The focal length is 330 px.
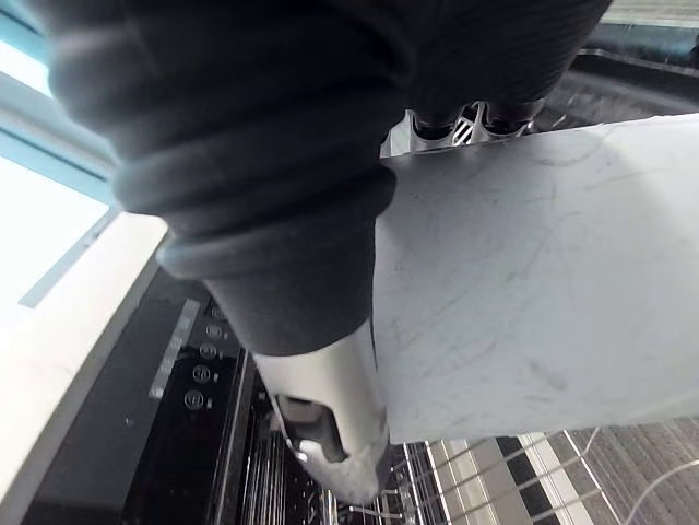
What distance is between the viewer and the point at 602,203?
0.272 ft

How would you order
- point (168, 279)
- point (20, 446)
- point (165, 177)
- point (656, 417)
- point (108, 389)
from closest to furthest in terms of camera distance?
point (165, 177)
point (656, 417)
point (20, 446)
point (108, 389)
point (168, 279)

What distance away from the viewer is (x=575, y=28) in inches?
2.49

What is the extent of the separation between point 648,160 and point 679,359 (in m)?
0.050

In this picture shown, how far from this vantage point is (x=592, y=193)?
0.275 ft

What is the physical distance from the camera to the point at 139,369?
9.28 inches

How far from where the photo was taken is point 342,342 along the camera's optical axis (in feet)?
0.210

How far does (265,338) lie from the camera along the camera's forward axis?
0.200 feet

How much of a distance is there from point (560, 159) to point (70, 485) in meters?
0.249

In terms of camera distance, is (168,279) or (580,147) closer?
(580,147)

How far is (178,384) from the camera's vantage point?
258 mm

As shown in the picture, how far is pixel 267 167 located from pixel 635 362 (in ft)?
0.308

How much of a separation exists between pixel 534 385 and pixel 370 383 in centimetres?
4.3

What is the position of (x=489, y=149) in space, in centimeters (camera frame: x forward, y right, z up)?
(9.2, 4.1, 3.5)

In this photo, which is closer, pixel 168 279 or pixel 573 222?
pixel 573 222

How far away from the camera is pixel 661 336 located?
0.078 m

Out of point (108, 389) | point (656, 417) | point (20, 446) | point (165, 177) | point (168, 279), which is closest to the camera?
point (165, 177)

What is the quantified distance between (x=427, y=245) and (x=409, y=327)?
0.022 m

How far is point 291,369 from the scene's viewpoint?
0.064 metres

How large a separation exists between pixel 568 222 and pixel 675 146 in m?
0.038

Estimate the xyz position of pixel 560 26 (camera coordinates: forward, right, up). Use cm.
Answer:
(6.2, 4.2, 4.7)

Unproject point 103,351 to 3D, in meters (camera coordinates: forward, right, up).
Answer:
(0.219, -0.155, -0.049)

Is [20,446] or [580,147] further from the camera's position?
[20,446]
